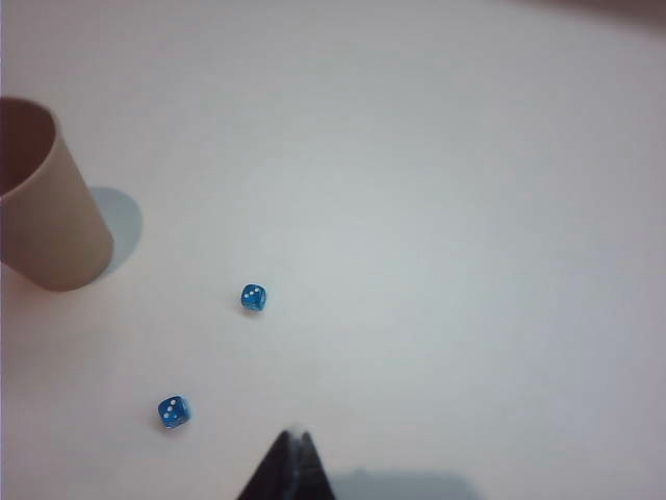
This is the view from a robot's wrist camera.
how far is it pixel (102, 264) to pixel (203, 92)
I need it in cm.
17.2 cm
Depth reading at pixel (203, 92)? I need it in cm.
39.3 cm
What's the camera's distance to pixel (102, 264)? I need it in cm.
29.7 cm
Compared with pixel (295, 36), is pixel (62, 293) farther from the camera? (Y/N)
N
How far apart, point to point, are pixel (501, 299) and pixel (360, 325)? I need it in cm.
8.7 cm
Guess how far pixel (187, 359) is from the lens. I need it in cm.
26.8 cm
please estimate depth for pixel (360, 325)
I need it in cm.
27.9 cm
